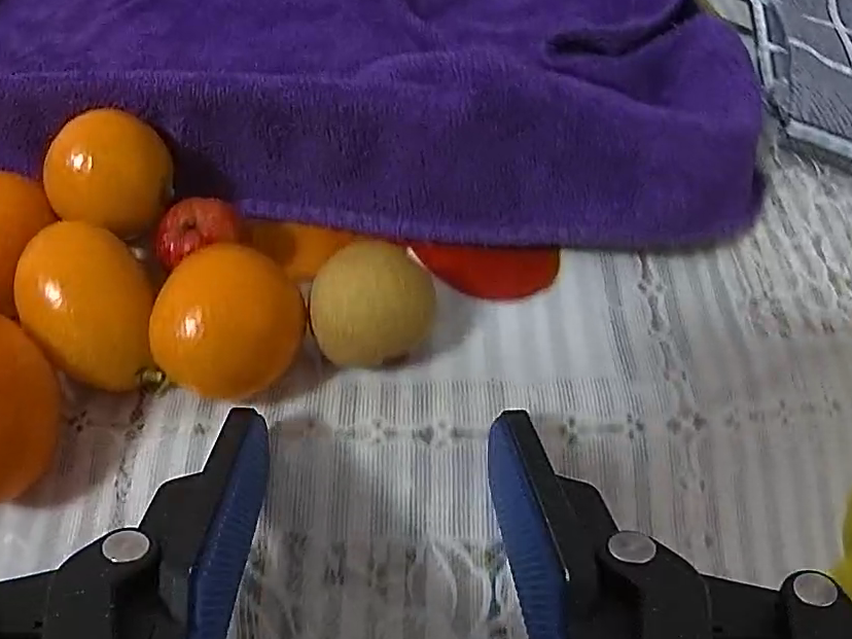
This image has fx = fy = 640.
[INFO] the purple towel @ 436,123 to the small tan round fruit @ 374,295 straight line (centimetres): 4.1
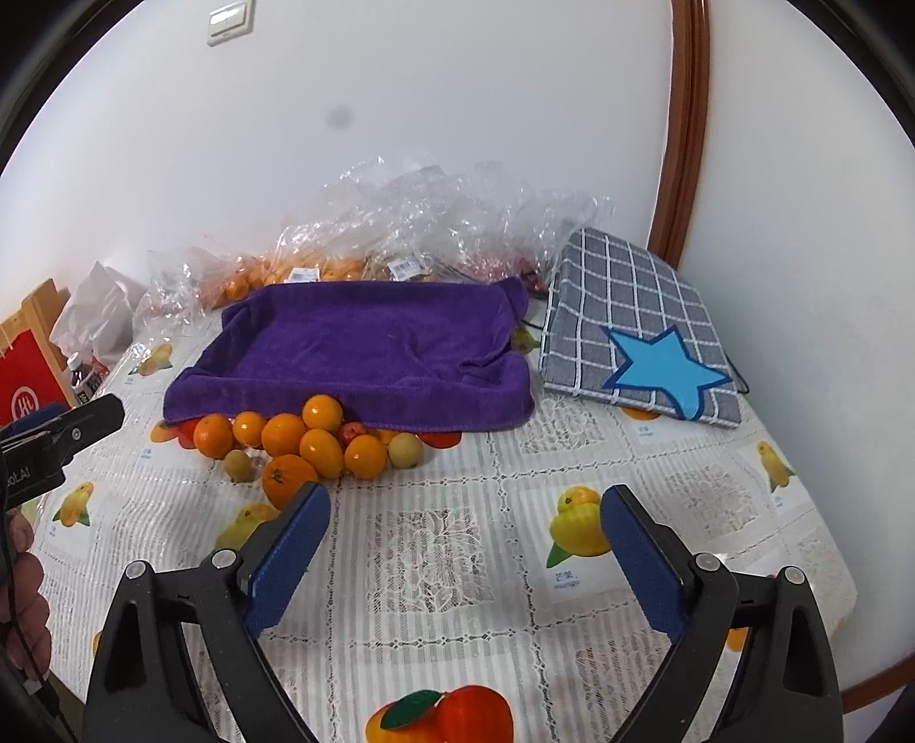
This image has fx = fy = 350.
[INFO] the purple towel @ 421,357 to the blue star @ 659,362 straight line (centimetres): 26.2
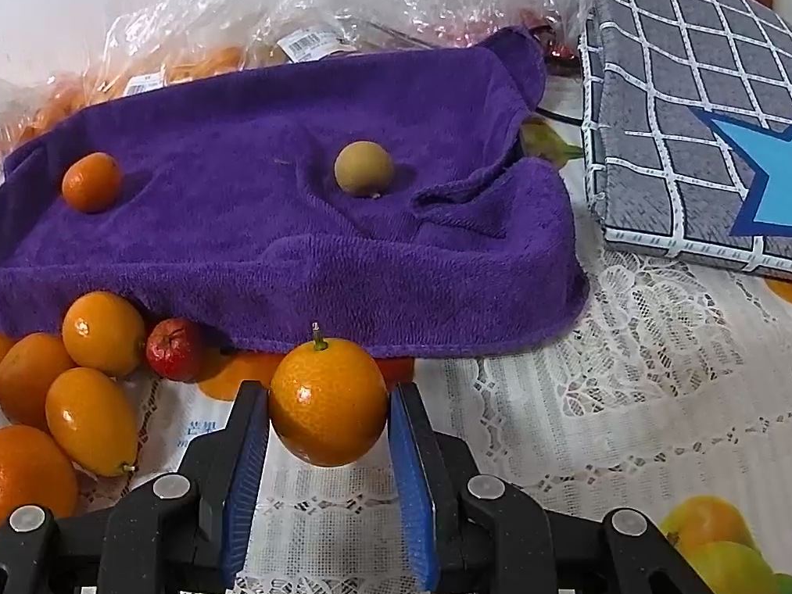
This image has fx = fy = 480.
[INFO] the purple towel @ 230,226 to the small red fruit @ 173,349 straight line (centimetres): 8.8
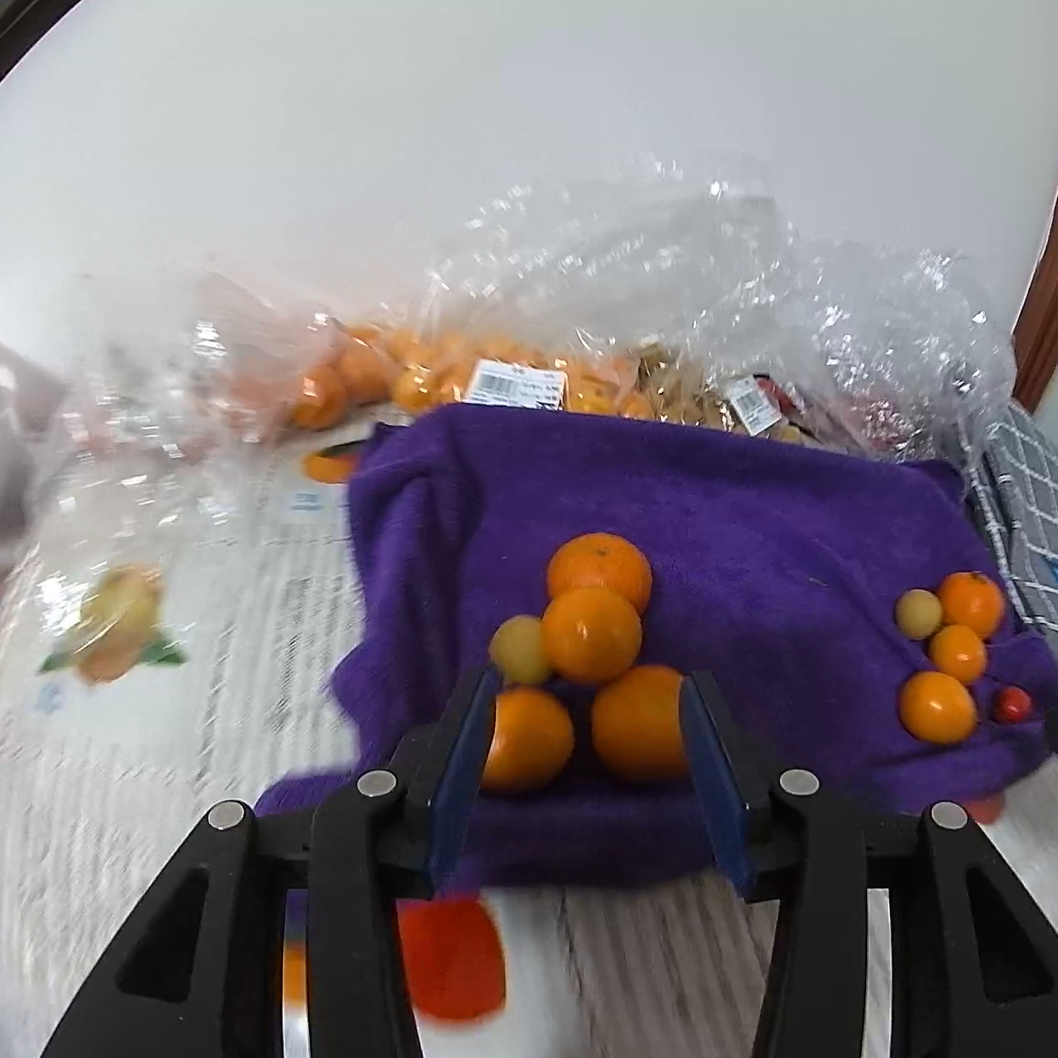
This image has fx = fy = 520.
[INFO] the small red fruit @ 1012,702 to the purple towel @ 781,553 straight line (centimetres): 15.6
